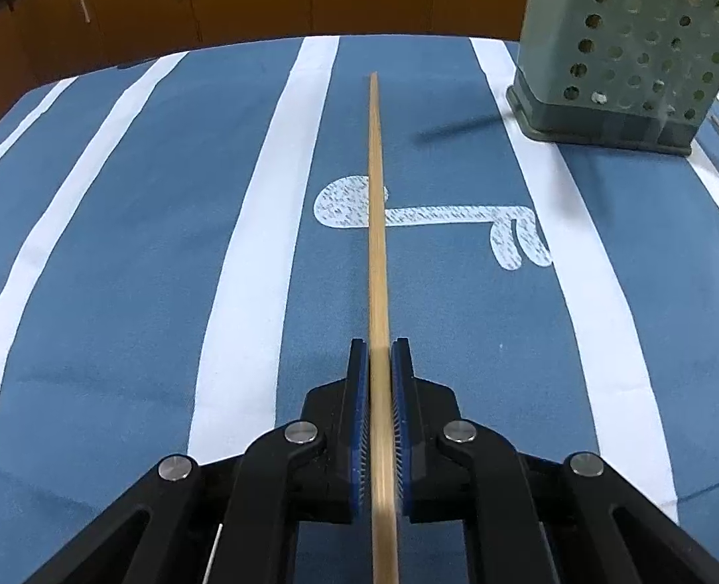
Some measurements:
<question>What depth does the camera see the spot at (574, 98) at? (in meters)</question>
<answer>Somewhere near 0.178 meters.</answer>
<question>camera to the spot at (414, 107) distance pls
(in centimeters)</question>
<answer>About 21.9 centimeters.</answer>
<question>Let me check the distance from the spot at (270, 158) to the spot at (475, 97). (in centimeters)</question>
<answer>I'd say 13.2 centimeters.</answer>
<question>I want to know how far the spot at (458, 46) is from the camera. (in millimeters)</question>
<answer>Looks like 270 millimeters.</answer>
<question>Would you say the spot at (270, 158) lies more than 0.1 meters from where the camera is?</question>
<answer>Yes.</answer>
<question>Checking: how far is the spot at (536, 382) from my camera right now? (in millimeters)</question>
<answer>Depth: 128 millimeters.</answer>
